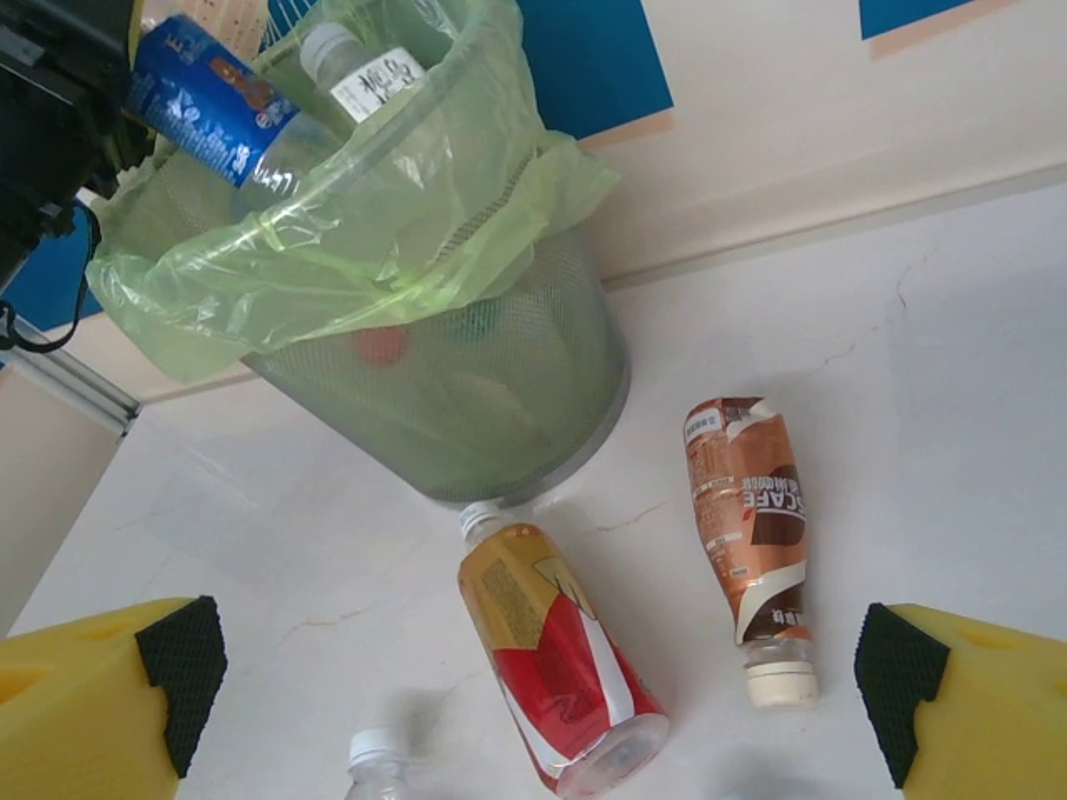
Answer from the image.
Q: If I want to set a napkin beside the bottle at pixel (591, 724) on the side away from the white cap at pixel (779, 684), which side of the bottle at pixel (591, 724) is that in the image, right or left?
A: left
Q: Of the white cap at pixel (779, 684) and the bottle at pixel (591, 724), how many sit further left in the photo than the bottle at pixel (591, 724): one or none?
A: none
